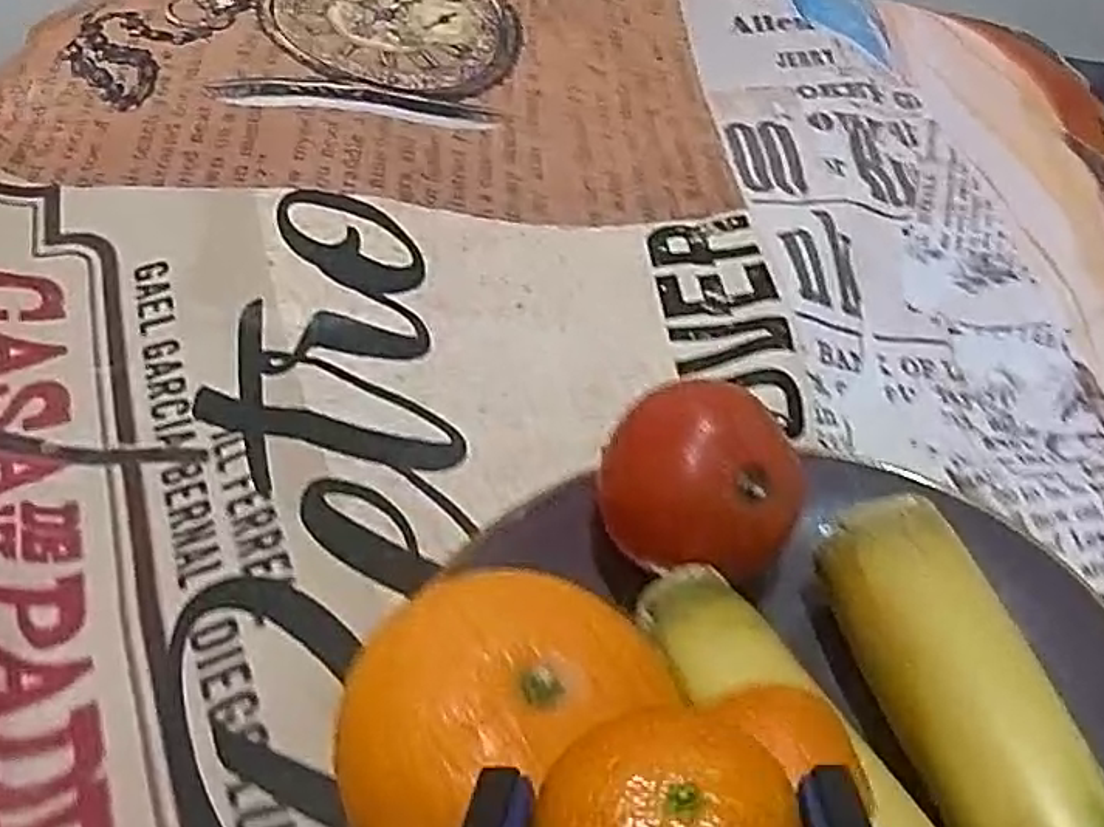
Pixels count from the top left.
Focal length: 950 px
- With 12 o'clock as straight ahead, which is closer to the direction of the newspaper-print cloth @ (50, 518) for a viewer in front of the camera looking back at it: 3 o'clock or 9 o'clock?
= 3 o'clock
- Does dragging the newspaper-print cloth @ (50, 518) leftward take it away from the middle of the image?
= yes
